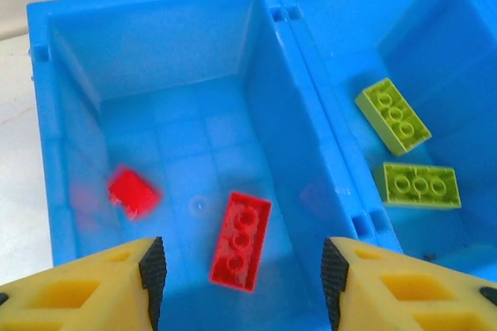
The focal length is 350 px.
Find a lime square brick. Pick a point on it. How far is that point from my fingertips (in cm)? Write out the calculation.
Where the fingertips would meet: at (242, 255), depth ≈ 9.4 cm
Lime square brick: at (391, 117), depth ≈ 30.3 cm
Ahead = object depth - fingertip depth = 30.3 - 9.4 = 20.9 cm
Right of the fingertips ≈ 13.5 cm
Down from the fingertips ≈ -4.3 cm
Distance = √(ahead² + right² + down²) = √(20.9² + 13.5² + (-4.3)²) = 25.2 cm
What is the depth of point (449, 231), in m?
0.292
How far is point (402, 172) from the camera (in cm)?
28.9
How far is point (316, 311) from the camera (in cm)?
24.5
